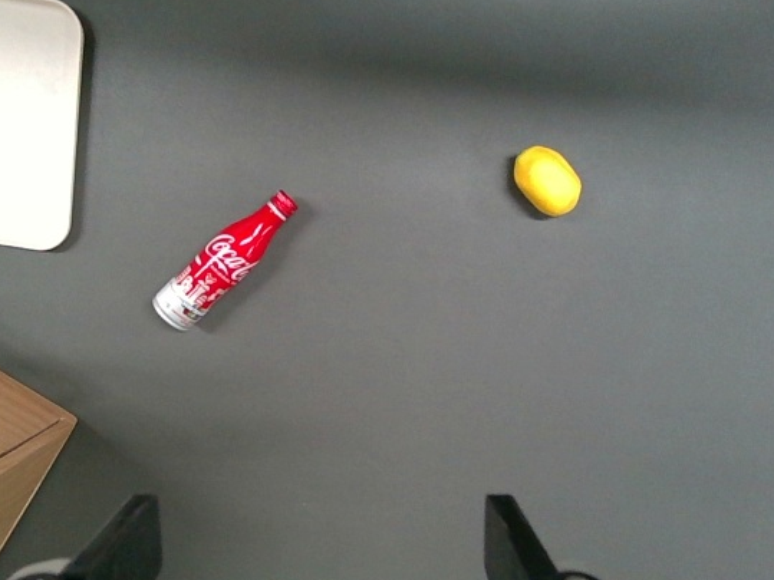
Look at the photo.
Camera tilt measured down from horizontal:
82 degrees
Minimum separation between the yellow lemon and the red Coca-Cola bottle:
9 in
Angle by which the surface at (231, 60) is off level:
0 degrees
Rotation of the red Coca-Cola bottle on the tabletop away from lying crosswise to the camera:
41 degrees
